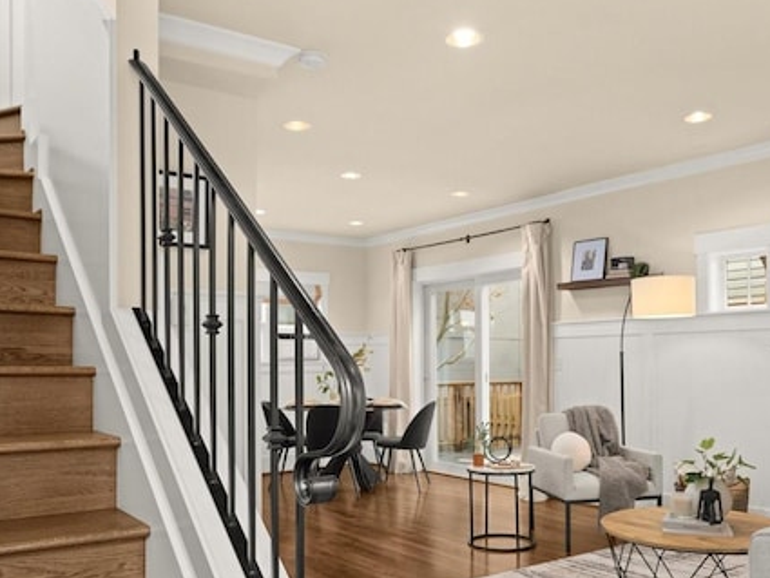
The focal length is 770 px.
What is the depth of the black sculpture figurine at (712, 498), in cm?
324.2
